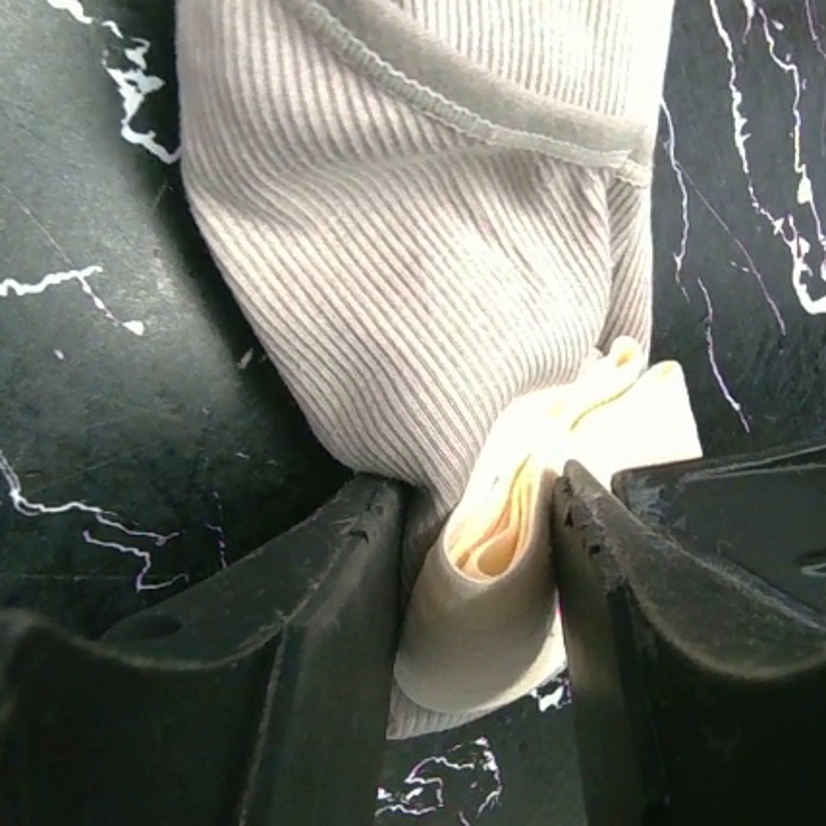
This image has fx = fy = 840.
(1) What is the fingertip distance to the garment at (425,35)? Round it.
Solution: roughly 7 cm
